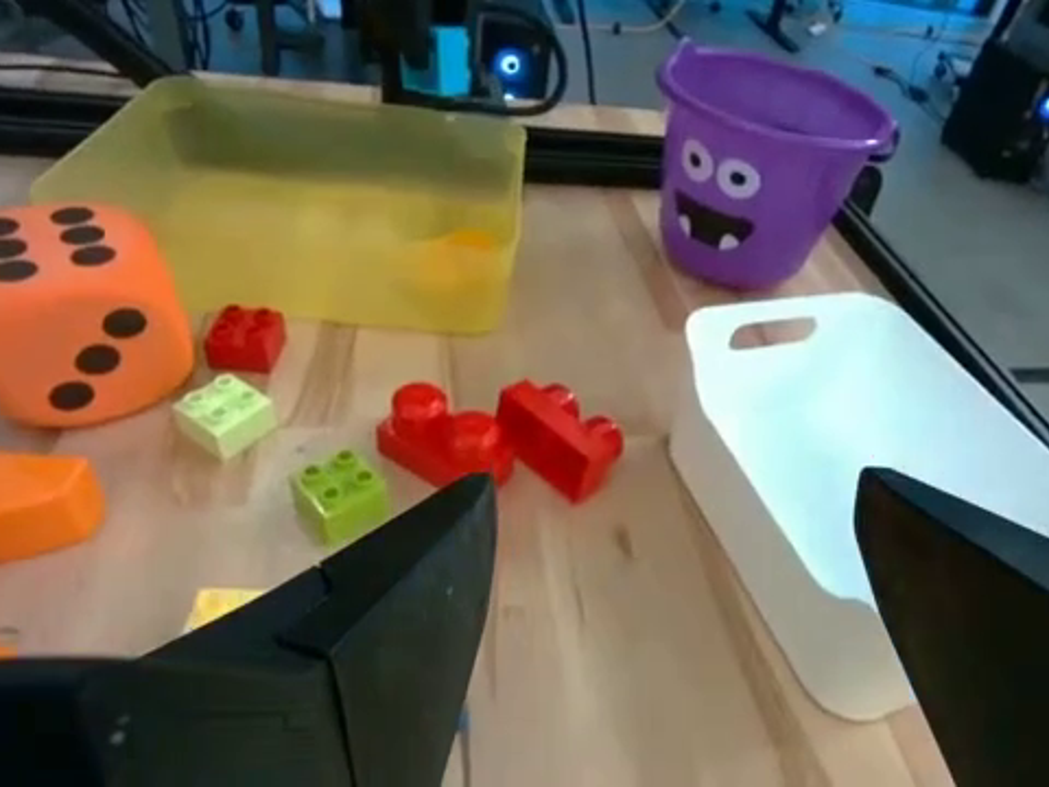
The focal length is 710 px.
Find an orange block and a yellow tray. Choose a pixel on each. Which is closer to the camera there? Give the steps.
Orange block: pixel (14, 501), depth ~ 27.2 cm
Yellow tray: pixel (331, 208), depth ~ 52.2 cm
Depths: 27.2 < 52.2
Answer: orange block
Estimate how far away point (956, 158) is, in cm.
346.9
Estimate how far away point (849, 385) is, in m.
0.425
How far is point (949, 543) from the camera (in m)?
0.082
